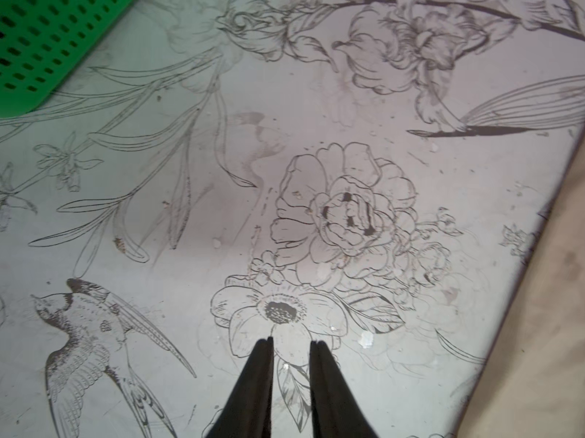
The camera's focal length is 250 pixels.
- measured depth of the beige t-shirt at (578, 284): 184 millimetres
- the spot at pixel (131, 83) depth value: 175 millimetres
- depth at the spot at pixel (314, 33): 180 millimetres
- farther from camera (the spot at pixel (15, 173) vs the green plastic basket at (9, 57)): the spot at pixel (15, 173)
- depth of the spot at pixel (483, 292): 187 millimetres
